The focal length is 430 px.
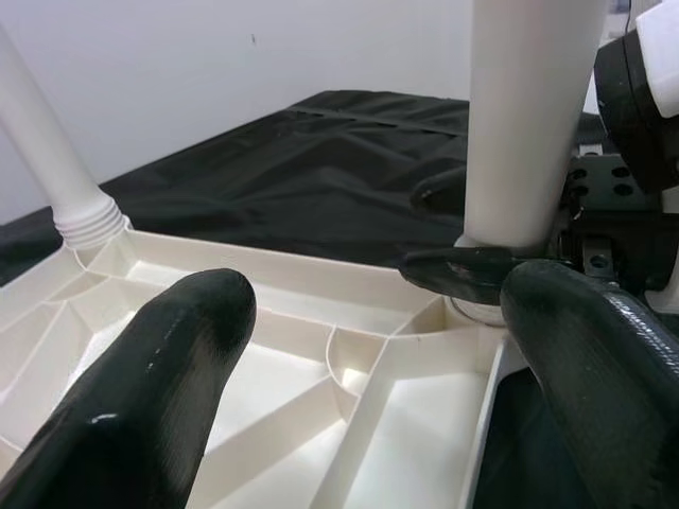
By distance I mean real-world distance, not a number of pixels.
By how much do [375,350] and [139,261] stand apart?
226 millimetres

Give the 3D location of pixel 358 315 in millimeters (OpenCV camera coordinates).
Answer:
(9, 37, 254)

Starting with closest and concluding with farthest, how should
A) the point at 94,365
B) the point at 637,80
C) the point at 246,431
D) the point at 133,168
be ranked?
the point at 94,365 → the point at 637,80 → the point at 246,431 → the point at 133,168

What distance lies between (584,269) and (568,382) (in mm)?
111

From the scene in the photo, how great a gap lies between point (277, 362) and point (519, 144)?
0.552 ft

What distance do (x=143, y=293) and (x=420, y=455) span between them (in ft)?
0.727

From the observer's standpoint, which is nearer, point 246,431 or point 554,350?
point 554,350

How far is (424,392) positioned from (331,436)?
0.049 meters

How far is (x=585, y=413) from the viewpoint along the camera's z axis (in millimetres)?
71

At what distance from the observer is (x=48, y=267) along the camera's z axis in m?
0.304

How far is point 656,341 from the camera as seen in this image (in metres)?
0.062

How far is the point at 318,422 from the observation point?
206 mm

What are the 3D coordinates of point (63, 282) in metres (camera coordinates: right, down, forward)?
(-0.204, 0.022, 0.312)

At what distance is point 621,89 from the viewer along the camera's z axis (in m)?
0.135

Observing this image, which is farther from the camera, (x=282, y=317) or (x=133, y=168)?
(x=133, y=168)

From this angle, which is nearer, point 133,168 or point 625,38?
point 625,38

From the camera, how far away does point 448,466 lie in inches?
6.98

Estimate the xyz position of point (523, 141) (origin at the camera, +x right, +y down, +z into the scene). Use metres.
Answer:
(0.065, -0.040, 0.155)

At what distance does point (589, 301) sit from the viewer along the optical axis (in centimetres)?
7.3

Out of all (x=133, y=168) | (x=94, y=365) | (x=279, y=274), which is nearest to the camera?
(x=94, y=365)

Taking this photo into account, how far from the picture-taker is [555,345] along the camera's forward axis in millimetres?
80

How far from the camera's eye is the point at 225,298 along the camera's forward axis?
0.280ft

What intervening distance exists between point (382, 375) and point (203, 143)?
0.477m
